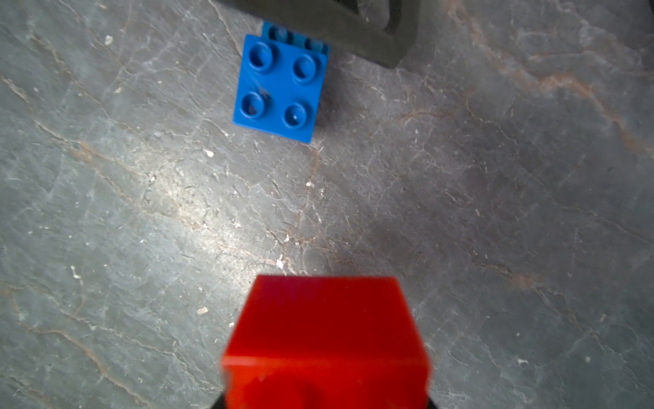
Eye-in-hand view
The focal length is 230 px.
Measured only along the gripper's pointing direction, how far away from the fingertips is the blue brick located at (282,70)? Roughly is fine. 3cm.
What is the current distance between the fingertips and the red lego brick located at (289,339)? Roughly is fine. 4cm.
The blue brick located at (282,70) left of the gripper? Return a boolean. True
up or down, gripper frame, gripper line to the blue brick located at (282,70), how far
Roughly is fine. Up 9cm.
